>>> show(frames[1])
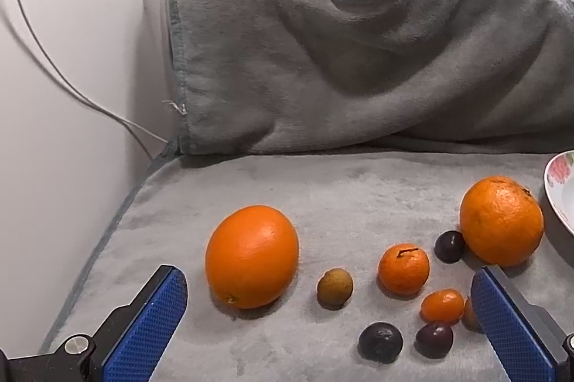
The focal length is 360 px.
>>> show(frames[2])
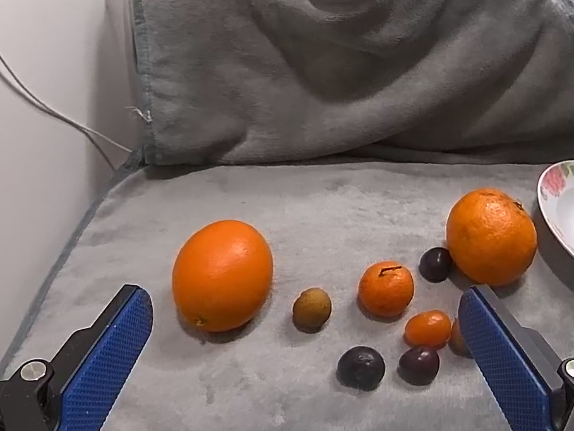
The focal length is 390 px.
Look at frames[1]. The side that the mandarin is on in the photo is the right.
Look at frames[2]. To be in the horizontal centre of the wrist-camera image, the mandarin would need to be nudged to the left.
